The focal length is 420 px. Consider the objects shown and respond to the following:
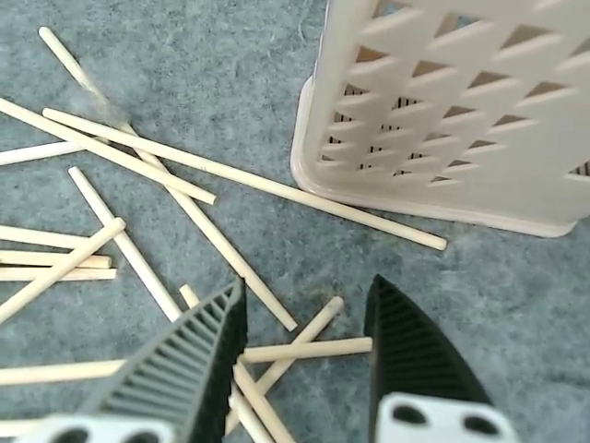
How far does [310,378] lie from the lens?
18.3cm

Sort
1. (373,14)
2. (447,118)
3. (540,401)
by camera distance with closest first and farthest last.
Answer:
(373,14), (447,118), (540,401)

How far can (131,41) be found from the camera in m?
0.232

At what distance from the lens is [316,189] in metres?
0.208

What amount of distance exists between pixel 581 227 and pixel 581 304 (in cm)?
3.9

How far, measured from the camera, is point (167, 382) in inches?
3.51

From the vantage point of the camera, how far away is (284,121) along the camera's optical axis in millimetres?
220

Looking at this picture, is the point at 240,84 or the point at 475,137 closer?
the point at 475,137

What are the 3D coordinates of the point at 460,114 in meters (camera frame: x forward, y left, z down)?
(0.131, -0.052, -0.034)

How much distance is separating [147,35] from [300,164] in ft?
0.381

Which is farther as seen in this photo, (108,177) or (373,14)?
(108,177)

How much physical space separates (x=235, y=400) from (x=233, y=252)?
62 mm

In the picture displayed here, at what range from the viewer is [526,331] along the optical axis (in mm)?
194

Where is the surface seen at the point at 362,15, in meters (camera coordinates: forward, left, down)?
(0.101, -0.017, -0.050)

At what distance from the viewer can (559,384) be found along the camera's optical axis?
188 mm

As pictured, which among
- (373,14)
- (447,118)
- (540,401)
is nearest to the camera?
(373,14)

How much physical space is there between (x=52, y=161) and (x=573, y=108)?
21.9cm

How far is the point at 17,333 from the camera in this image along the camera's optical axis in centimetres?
18.4

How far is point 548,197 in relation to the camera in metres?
0.177

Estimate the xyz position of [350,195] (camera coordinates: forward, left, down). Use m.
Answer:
(0.205, -0.028, -0.014)

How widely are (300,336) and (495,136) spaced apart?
111 mm

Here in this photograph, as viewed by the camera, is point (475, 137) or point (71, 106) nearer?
point (475, 137)

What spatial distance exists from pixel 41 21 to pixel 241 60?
0.116 metres
